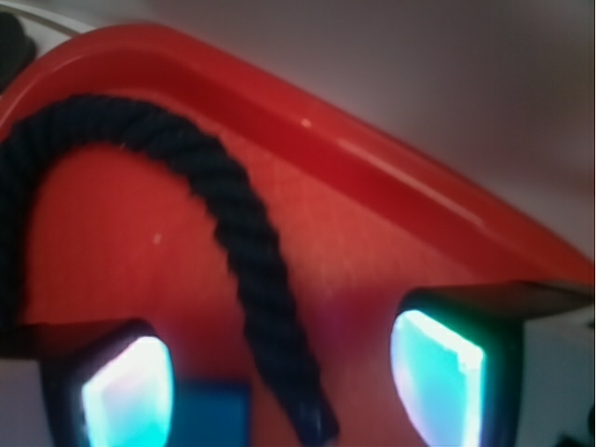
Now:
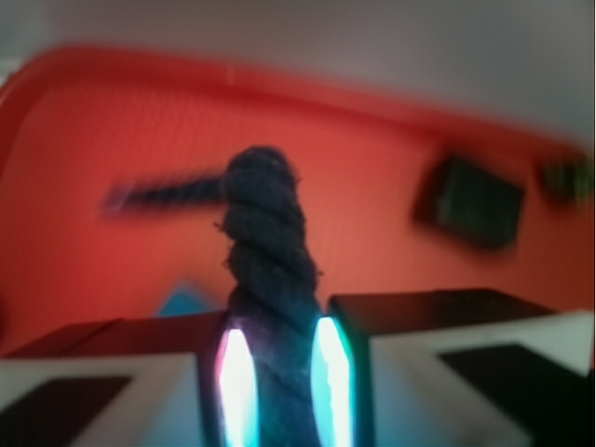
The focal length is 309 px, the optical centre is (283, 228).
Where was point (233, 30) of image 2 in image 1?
[416, 87]
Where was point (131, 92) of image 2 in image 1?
[221, 132]
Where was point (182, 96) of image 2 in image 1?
[298, 166]
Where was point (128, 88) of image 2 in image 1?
[218, 122]
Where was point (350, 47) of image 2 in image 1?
[592, 187]
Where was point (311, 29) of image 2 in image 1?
[543, 132]
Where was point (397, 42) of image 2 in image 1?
out of view
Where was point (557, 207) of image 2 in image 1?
out of view
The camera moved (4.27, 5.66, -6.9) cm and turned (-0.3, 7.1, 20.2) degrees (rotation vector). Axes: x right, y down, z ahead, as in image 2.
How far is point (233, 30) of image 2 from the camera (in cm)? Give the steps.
Same point in image 1: (416, 87)
Lens distortion: too large to triangulate
Estimated depth ≈ 17.4 cm
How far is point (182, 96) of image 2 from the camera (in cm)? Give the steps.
Same point in image 1: (298, 166)
Lens distortion: small
Corrected for the turn = (298, 166) rotated by (0.3, -7.1, -20.2) degrees = (238, 169)
Parallax in y = 169 - 96 = 73 px
Pixels from centre = 169 - 228 = -59 px
Depth = (focal length * move down - pixels from centre * move ahead) / parallax = (309 * 5.66 - (-59) * (-6.9)) / 73 = (1748.94 - 407.1) / 73 = 1341.84 / 73 = 18.4 cm
